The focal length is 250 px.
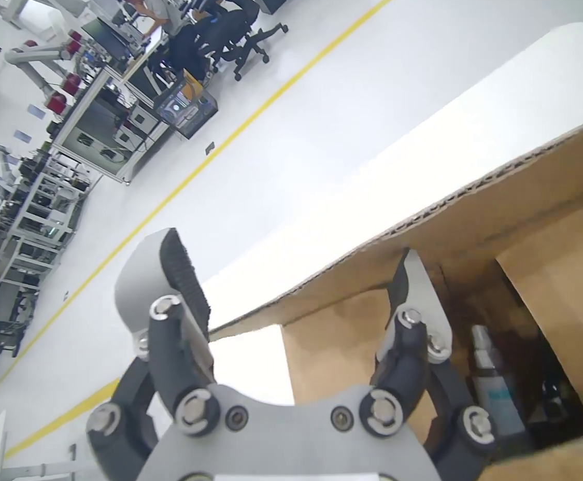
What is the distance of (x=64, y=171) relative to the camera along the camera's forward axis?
4.323 m

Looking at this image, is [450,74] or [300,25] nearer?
[450,74]

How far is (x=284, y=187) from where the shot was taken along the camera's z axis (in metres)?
1.496

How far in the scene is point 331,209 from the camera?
464 millimetres

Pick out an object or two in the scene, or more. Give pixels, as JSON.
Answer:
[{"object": "small bottle", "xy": [494, 387]}]

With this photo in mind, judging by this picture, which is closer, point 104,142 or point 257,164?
point 257,164

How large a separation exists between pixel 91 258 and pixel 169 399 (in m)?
3.689

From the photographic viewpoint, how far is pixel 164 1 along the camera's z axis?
222.4 cm

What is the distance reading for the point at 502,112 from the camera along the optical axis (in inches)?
13.88

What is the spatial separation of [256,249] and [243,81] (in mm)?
2451

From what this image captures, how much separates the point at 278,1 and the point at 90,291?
3783 millimetres

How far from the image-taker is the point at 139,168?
3.092m

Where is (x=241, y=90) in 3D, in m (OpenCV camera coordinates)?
(-0.475, -1.430, 2.339)

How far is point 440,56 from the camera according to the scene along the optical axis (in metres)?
1.224

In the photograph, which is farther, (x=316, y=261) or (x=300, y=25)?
(x=300, y=25)

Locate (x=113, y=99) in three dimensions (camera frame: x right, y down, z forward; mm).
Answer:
(-2131, -1686, 2861)

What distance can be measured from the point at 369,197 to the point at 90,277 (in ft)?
10.971

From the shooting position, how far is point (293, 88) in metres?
1.858
